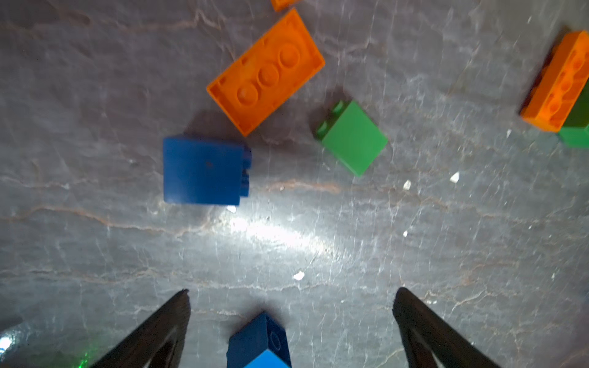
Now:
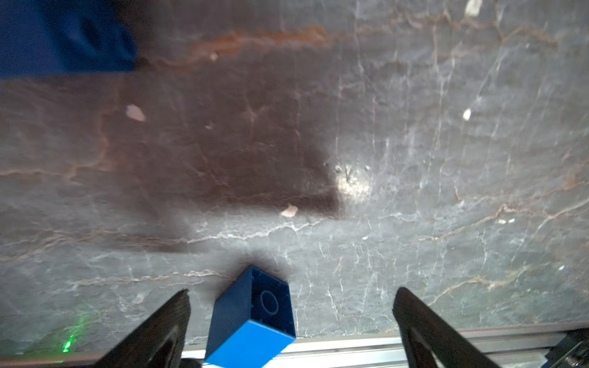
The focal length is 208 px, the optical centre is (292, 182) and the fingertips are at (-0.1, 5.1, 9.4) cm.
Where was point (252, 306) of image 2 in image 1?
[268, 340]
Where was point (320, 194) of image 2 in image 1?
[319, 267]
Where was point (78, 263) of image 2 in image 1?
[150, 293]
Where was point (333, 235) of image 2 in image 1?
[323, 296]
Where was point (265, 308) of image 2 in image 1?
[273, 344]
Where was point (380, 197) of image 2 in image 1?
[355, 274]
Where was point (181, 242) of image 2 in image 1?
[225, 287]
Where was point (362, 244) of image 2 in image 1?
[340, 305]
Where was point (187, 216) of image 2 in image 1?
[236, 270]
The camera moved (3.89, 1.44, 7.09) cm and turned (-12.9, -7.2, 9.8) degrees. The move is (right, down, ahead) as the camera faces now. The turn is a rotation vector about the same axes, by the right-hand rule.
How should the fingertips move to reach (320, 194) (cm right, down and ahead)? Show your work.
Match in image 1: (319, 267)
Lens distortion: small
Without the rotation = (319, 267) rotated by (12.9, 7.2, -9.8) degrees = (354, 210)
Disparity in x = 354 - 320 = 34 px
Pixels from centre = 354 - 292 = 62 px
Depth = (focal length * move right - pixels from centre * move ahead) / disparity = (208 * 3.89 - 62 * 7.09) / 34 = (809.12 - 439.58) / 34 = 369.54 / 34 = 10.9 cm
Right of the camera = (x - centre x) * depth / focal length = (320 - 292) * 10.9 / 208 = 1.5 cm
Down from the camera = (y - centre y) * depth / focal length = (194 - 182) * 10.9 / 208 = 0.6 cm
From the fingertips = (right, down, depth) - fingertips = (1.5, 0.6, 10.9) - (-0.1, 5.1, 9.4) = (1.6, -4.5, 1.5) cm
Would closing now pinch that exact spot? no
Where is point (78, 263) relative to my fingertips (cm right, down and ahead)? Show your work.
Match in image 1: (150, 293)
Lens distortion: small
Without the rotation = (150, 293) rotated by (12.9, 7.2, -9.8) degrees = (210, 250)
Disparity in x = 210 - 78 = 132 px
Pixels from centre = 210 - 292 = -82 px
Depth = (focal length * move right - pixels from centre * move ahead) / disparity = (208 * 3.89 - (-82) * 7.09) / 132 = (809.12 - (-581.38)) / 132 = 1390.5 / 132 = 10.5 cm
Right of the camera ≈ -10.9 cm
Down from the camera ≈ 3.9 cm
From the fingertips = (right, down, depth) - fingertips = (-10.9, 3.9, 10.5) - (-0.1, 5.1, 9.4) = (-10.8, -1.2, 1.1) cm
Would closing now pinch that exact spot? no
